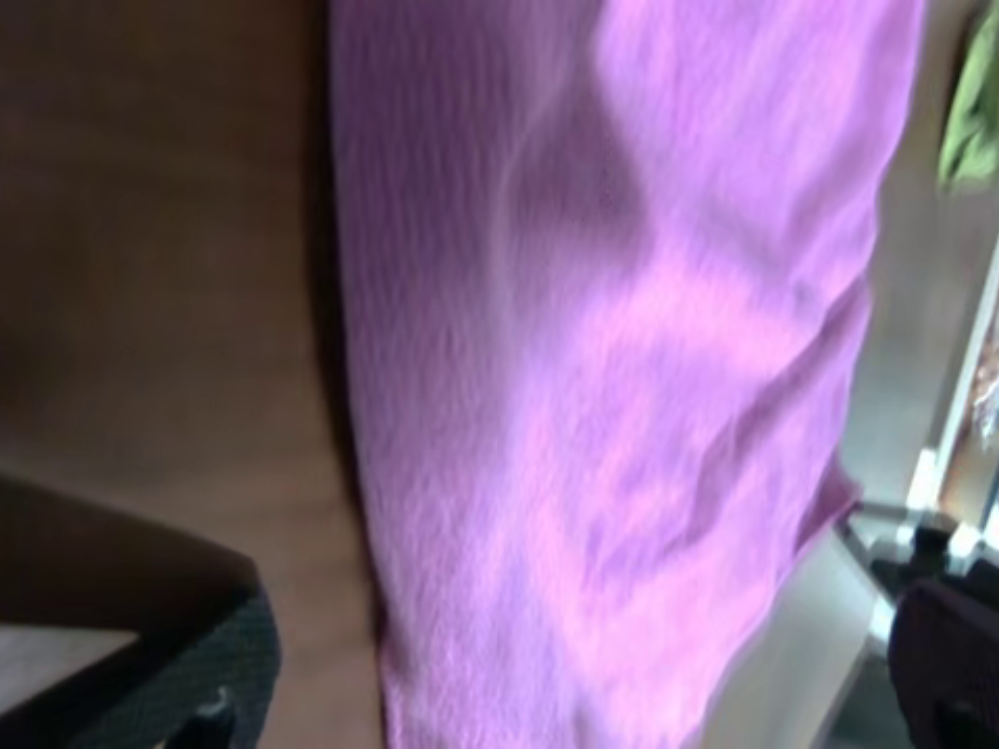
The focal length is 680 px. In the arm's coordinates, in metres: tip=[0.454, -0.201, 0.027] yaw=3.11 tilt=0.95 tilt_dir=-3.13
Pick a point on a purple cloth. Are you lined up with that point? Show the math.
Purple cloth: at (612, 155)
Going straight down, the gripper lands at: (434, 546)
Gap right in the image ≈ 0.045 m
Gap up in the image ≈ 0.056 m
Image right, in the arm's axes = (cos(yaw), sin(yaw)) = (cos(3.11), sin(3.11)) = (-1.000, 0.032)
Image up, in the arm's axes = (-sin(yaw), cos(yaw)) = (-0.032, -1.000)
Move = gap right × image right + gap up × image up = 0.045 × (-1.000, 0.032) + 0.056 × (-0.032, -1.000) = (-0.047, -0.055) m
New position = tip + move = (0.454, -0.201) + (-0.047, -0.055) = (0.407, -0.256) m
Distance to move = √((-0.047)² + (-0.055)²) = 0.072 m
Lined up (within 0.02 m)? 0.072 ≥ 0.02, so no
